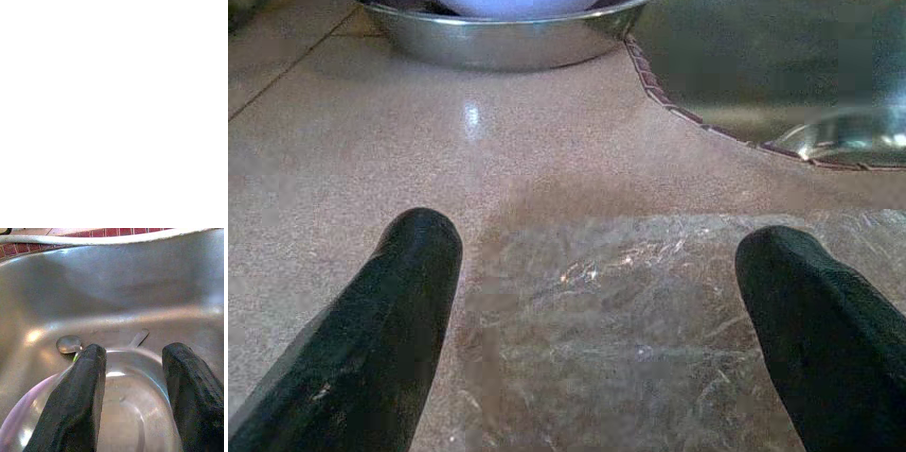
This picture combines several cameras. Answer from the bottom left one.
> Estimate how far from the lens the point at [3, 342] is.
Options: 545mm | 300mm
300mm
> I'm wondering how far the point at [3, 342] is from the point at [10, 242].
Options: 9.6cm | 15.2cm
15.2cm
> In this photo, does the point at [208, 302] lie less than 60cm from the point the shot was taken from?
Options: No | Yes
Yes
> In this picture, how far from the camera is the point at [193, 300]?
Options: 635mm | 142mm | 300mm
300mm
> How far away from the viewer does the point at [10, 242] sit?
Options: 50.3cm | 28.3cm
28.3cm
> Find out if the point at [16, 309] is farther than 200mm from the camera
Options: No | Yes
Yes
